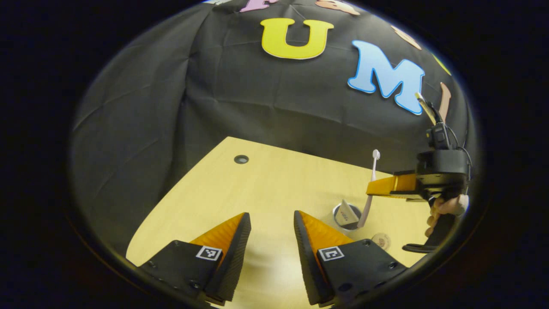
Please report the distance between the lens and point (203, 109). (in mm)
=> 686 mm
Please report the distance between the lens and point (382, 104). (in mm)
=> 436 mm
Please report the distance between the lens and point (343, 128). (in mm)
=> 549 mm
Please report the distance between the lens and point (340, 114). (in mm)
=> 528 mm
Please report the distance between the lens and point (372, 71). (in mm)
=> 370 mm
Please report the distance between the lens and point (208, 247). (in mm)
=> 66 mm
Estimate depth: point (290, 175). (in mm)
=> 478 mm
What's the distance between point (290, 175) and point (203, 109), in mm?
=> 647 mm
